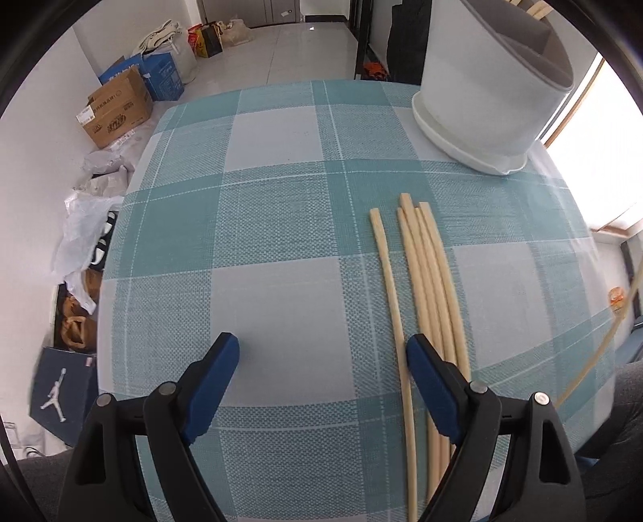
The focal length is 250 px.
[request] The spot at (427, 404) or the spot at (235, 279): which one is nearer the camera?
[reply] The closer one is the spot at (427, 404).
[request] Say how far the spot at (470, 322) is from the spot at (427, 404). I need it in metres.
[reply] Approximately 0.060 meters.
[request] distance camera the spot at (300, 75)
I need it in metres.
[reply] I'd estimate 0.870 meters.
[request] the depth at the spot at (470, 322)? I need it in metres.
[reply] It's roughly 0.119 meters from the lens.
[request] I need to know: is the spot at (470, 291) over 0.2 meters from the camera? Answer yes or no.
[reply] No
